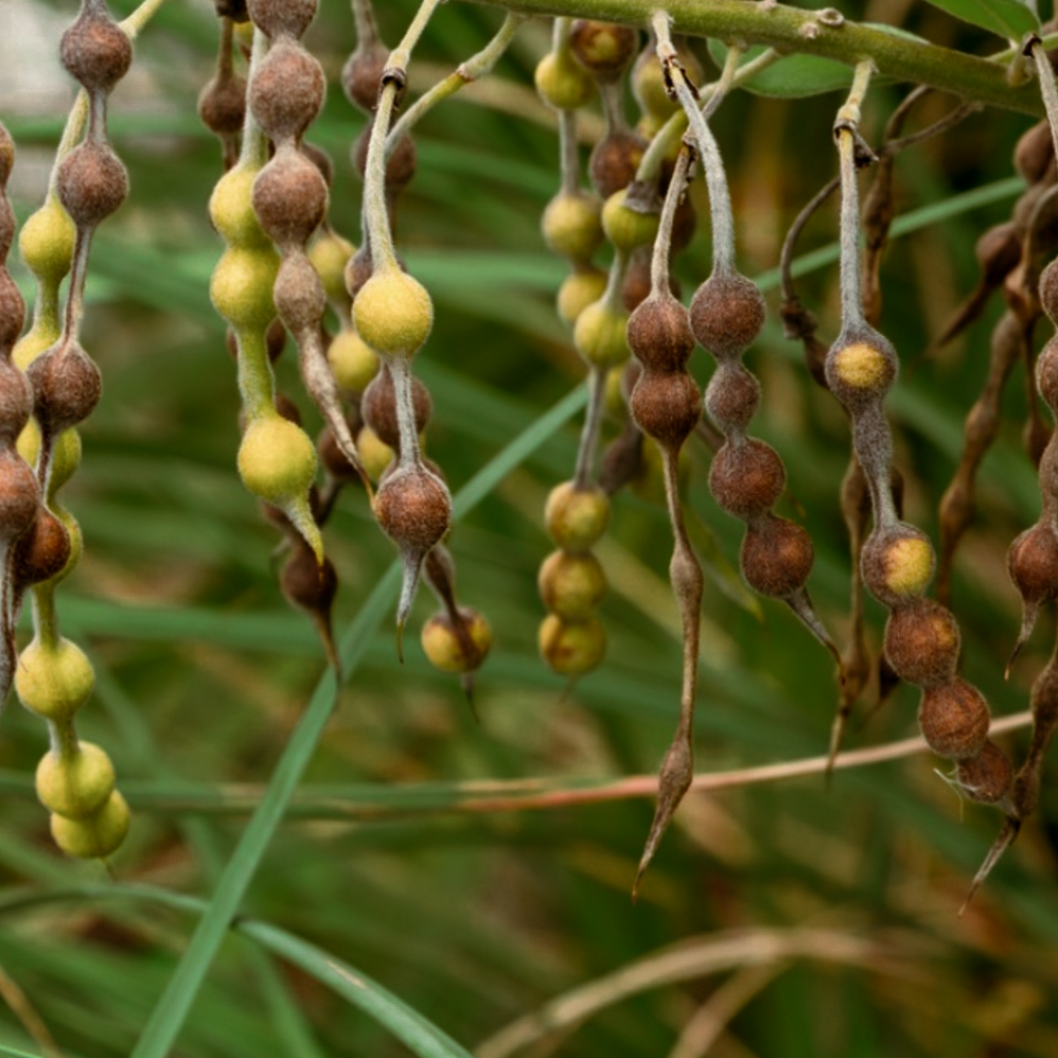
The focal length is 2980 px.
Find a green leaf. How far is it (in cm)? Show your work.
Pixel: (791, 74)
Endpoints: (716, 63), (850, 83)
Apparent size = sqrt((850 - 716)**2 + (83 - 63)**2) = 135 px
Real size ~ 2.0 cm
Distance = focal length * real size / apparent size = 2980 * 2.0 / 135 = 44.1 cm
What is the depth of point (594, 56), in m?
0.45
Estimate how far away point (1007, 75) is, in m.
0.43
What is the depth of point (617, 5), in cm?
41.2
